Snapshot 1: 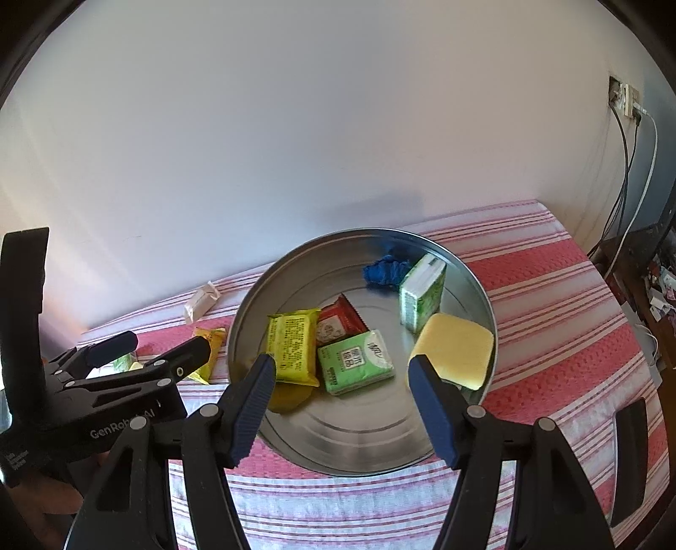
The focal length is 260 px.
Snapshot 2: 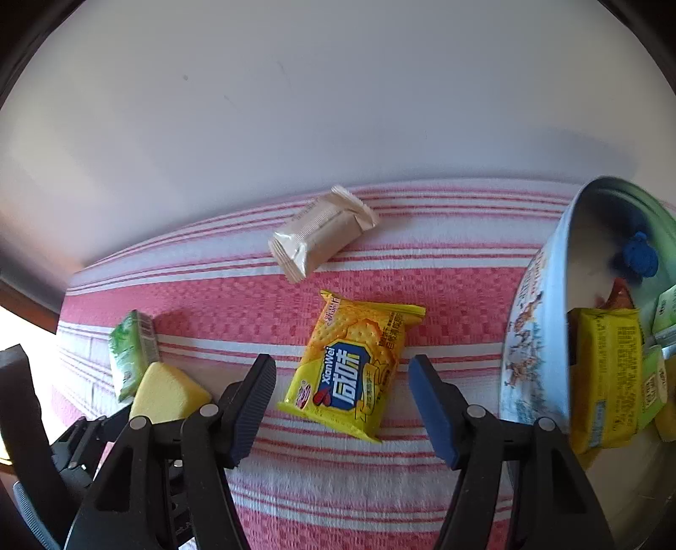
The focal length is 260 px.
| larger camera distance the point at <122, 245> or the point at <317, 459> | point at <122, 245> |
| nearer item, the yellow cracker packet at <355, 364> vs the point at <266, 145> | yellow cracker packet at <355, 364> |
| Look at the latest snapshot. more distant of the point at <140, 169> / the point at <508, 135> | point at <140, 169> |
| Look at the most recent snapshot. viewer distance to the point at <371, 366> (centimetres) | 12.0 |
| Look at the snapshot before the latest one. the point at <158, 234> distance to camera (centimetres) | 31.4 |
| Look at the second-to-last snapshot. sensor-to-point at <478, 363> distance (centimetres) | 17.4 |
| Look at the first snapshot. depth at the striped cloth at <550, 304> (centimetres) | 23.9 |
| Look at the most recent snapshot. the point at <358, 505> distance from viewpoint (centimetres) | 10.2 |
